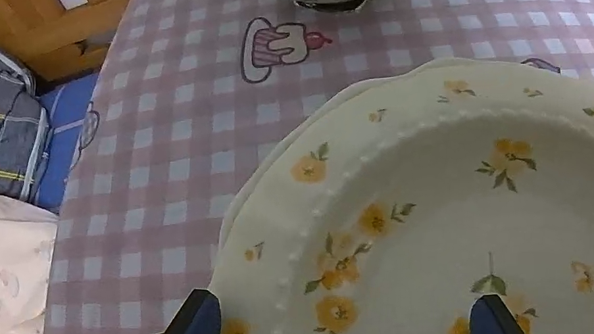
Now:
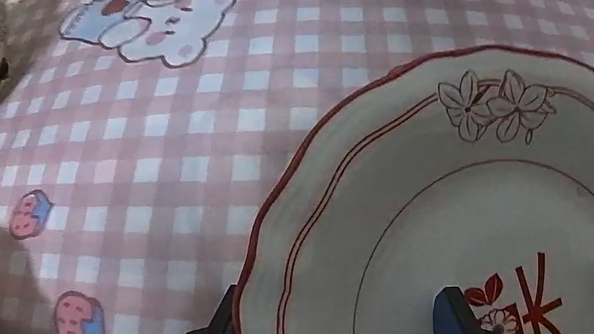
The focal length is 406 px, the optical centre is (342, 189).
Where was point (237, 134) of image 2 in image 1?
out of view
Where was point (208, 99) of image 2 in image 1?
out of view
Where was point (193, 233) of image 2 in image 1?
out of view
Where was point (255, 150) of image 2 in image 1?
out of view
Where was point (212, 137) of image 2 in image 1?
out of view
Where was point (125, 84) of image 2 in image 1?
out of view
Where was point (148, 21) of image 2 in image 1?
out of view
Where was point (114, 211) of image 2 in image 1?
out of view
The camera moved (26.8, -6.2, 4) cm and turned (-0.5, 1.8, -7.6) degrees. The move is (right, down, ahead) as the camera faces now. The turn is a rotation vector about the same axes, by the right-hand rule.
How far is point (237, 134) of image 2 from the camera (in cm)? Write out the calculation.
Match in image 1: out of view, so can't triangulate
Depth by eye: about 17.7 cm
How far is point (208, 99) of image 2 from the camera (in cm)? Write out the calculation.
Match in image 1: out of view, so can't triangulate
Depth by eye: about 18.6 cm
